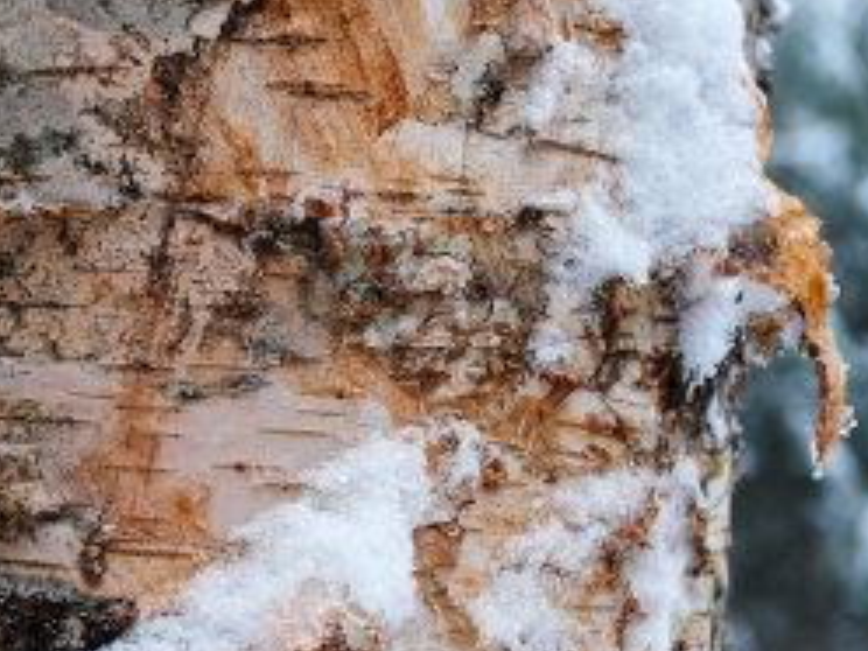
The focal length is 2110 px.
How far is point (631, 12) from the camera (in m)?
0.485
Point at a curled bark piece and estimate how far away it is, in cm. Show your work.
Location: (803, 295)
Opposite edges: (771, 187), (827, 456)
Apparent span = sqrt((827 - 771)**2 + (456 - 187)**2) = 275 px
True span ~ 6.5 cm
Distance from the camera = focal length * true span / apparent span = 2110 * 6.5 / 275 = 49.9 cm
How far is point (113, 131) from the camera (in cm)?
45.0
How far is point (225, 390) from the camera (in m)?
0.449
